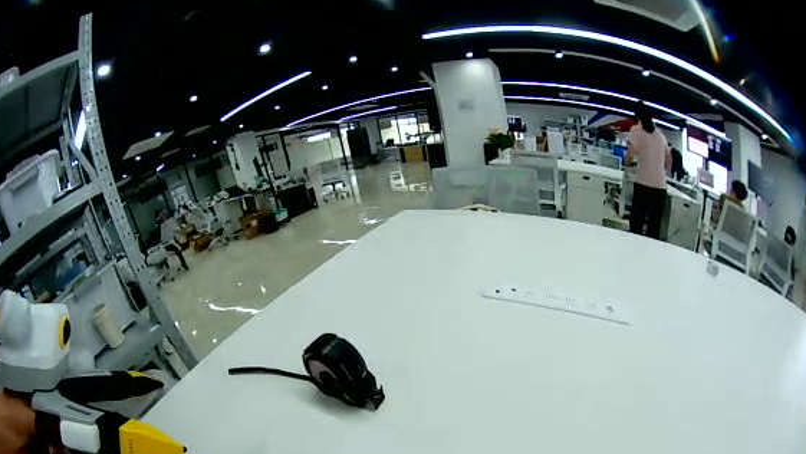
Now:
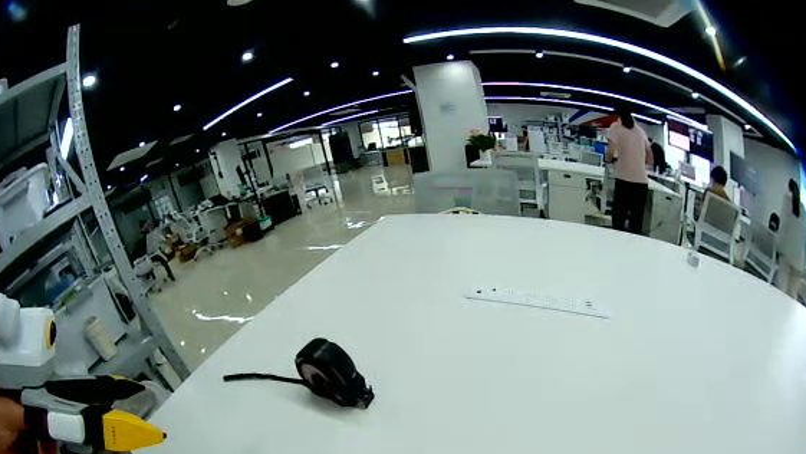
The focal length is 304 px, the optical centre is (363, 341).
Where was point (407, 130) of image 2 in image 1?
[425, 126]
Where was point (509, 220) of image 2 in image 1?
[527, 219]
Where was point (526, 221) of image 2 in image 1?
[545, 221]
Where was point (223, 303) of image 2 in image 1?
[236, 294]
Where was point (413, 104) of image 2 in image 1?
[431, 101]
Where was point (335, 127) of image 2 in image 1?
[353, 122]
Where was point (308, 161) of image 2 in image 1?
[325, 155]
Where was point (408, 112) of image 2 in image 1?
[427, 109]
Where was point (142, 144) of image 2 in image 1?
[158, 134]
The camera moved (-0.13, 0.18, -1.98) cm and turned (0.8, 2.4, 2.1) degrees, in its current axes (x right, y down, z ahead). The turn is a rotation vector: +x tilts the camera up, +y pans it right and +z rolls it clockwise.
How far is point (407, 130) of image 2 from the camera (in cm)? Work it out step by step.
Match in image 1: (425, 126)
Lens distortion: too large to triangulate
Depth by eye ≈ 488.4 cm
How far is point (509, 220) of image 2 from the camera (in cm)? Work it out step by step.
Match in image 1: (527, 219)
Lens distortion: too large to triangulate
Depth by eye ≈ 89.8 cm
